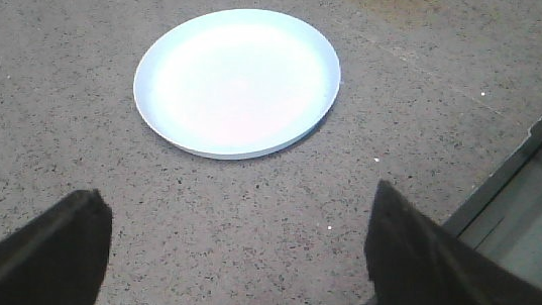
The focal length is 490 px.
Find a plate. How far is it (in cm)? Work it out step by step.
Location: (234, 84)
Edge pixels: (133, 84), (338, 84)
Span in pixels = 338 - 133 = 205 px
Physical span ≈ 18.0 cm
Depth = focal length · physical span / span in pixels = 490 · 18.0 / 205 = 43.0 cm
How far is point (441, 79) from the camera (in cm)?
43.6
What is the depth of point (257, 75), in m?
0.457
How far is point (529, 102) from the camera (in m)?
0.409
